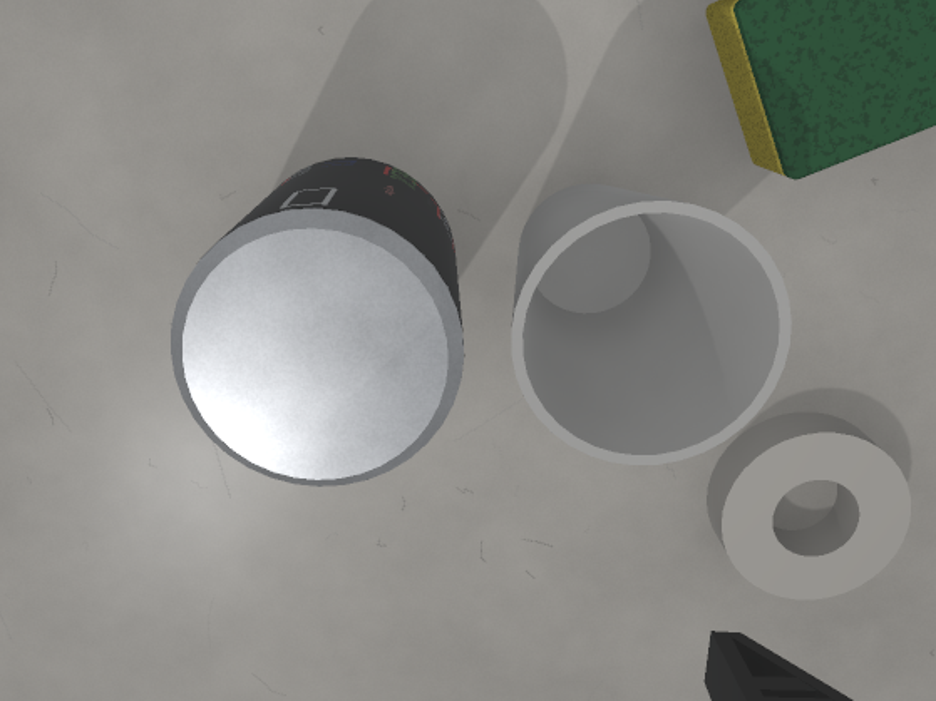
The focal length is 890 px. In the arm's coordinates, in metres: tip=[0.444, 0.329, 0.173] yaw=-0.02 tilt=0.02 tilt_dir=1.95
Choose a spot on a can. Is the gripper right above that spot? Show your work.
Can: pixel (325, 327)
Spot straight below the gripper: (357, 355)
Offset right in the picture ≈ -0.008 m
Offset up in the picture ≈ 0.007 m
Picture right, in the arm's axes = (cos(yaw), sin(yaw)) = (cos(-0.02), sin(-0.02)) = (1.000, -0.020)
Picture up, in the arm's axes = (-sin(yaw), cos(yaw)) = (0.020, 1.000)
Move = offset right × picture right + offset up × picture up = -0.008 × (1.000, -0.020) + 0.007 × (0.020, 1.000) = (-0.008, 0.007) m
Goal = tip + move = (0.444, 0.329) + (-0.008, 0.007) = (0.436, 0.336) m
Length of the move = √((-0.008)² + 0.007²) = 0.011 m
Lined up (within 0.02 m)? 0.011 < 0.02, so yes
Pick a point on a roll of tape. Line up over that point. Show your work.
Roll of tape: pixel (828, 542)
Spot straight below the gripper: (357, 355)
Offset right in the picture ≈ 0.171 m
Offset up in the picture ≈ -0.107 m
Picture right, in the arm's axes = (cos(yaw), sin(yaw)) = (cos(-0.02), sin(-0.02)) = (1.000, -0.020)
Picture up, in the arm's axes = (-sin(yaw), cos(yaw)) = (0.020, 1.000)
Move = offset right × picture right + offset up × picture up = 0.171 × (1.000, -0.020) + (-0.107) × (0.020, 1.000) = (0.169, -0.110) m
Goal = tip + move = (0.444, 0.329) + (0.169, -0.110) = (0.613, 0.219) m
Length of the move = √(0.169² + (-0.110)²) = 0.202 m
Lined up before the move (within 0.02 m)? 0.202 ≥ 0.02, so no
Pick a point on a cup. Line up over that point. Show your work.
Cup: pixel (643, 323)
Spot straight below the gripper: (357, 355)
Offset right in the picture ≈ 0.090 m
Offset up in the picture ≈ -0.016 m (as if seen from straight overhead; perspective puts the point's pixel above the landing spot)
Picture right, in the arm's axes = (cos(yaw), sin(yaw)) = (cos(-0.02), sin(-0.02)) = (1.000, -0.020)
Picture up, in the arm's axes = (-sin(yaw), cos(yaw)) = (0.020, 1.000)
Move = offset right × picture right + offset up × picture up = 0.090 × (1.000, -0.020) + (-0.016) × (0.020, 1.000) = (0.090, -0.018) m
Goal = tip + move = (0.444, 0.329) + (0.090, -0.018) = (0.534, 0.311) m
Length of the move = √(0.090² + (-0.018)²) = 0.092 m
Lined up before the move (within 0.02 m)? 0.092 ≥ 0.02, so no
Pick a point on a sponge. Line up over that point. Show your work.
Sponge: pixel (846, 47)
Spot straight below the gripper: (357, 355)
Offset right in the picture ≈ 0.142 m
Offset up in the picture ≈ 0.075 m
Picture right, in the arm's axes = (cos(yaw), sin(yaw)) = (cos(-0.02), sin(-0.02)) = (1.000, -0.020)
Picture up, in the arm's axes = (-sin(yaw), cos(yaw)) = (0.020, 1.000)
Move = offset right × picture right + offset up × picture up = 0.142 × (1.000, -0.020) + 0.075 × (0.020, 1.000) = (0.143, 0.072) m
Goal = tip + move = (0.444, 0.329) + (0.143, 0.072) = (0.587, 0.401) m
Length of the move = √(0.143² + 0.072²) = 0.160 m
Lined up before the move (within 0.02 m)? 0.160 ≥ 0.02, so no
